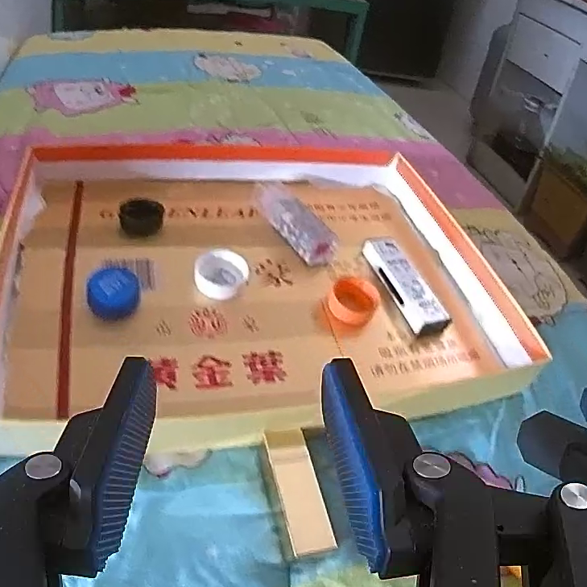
Operator: I want to know how far the blue cap is from the camera. Use inches.
Robot: Approx. 10.2 in.
Operator: From this photo, how wide is the blue cap (inches)?
Robot: Approx. 1.2 in.
Operator: depth of the orange-rimmed box
Use inches.
Robot: Approx. 10.0 in.
